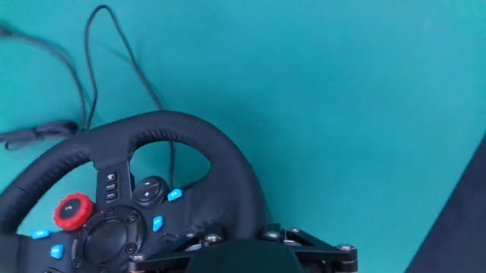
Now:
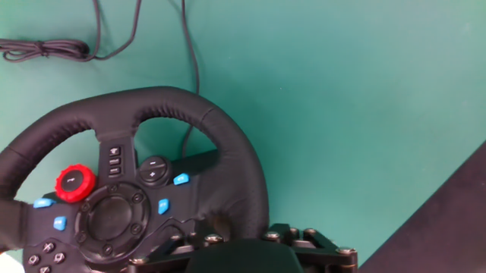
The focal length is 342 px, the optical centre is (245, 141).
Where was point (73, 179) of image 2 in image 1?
[71, 207]
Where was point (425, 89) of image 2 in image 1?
[427, 134]
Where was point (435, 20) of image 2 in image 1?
[430, 67]
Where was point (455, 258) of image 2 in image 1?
out of view
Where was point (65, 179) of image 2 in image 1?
[63, 208]
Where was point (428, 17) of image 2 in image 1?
[423, 64]
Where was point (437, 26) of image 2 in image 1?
[433, 72]
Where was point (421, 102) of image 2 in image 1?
[423, 147]
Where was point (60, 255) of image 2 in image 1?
out of view
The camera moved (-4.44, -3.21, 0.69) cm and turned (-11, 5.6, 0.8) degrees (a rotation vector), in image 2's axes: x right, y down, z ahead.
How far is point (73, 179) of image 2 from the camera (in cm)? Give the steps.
Match in image 1: (71, 207)
Lens distortion: small
With the camera's turn undone = (71, 207) rotated by (11, -5.6, -0.8) degrees = (31, 145)
Shift in x = 31 - 73 = -42 px
Pixels from centre = 31 - 245 = -214 px
Depth = (focal length * move right - pixels from centre * move ahead) / shift = (342 * (-4.44) - (-214) * 0.69) / (-42) = (-1518.48 - (-147.66)) / (-42) = -1370.82 / (-42) = 32.6 cm
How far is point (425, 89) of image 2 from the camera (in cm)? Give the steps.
Match in image 1: (427, 134)
Lens distortion: small
With the camera's turn undone = (427, 134) rotated by (11, -5.6, -0.8) degrees = (389, 67)
Shift in x = 389 - 425 = -36 px
Pixels from centre = 389 - 245 = 144 px
Depth = (focal length * move right - pixels from centre * move ahead) / shift = (342 * (-4.44) - 144 * 0.69) / (-36) = (-1518.48 - 99.36) / (-36) = -1617.84 / (-36) = 44.9 cm
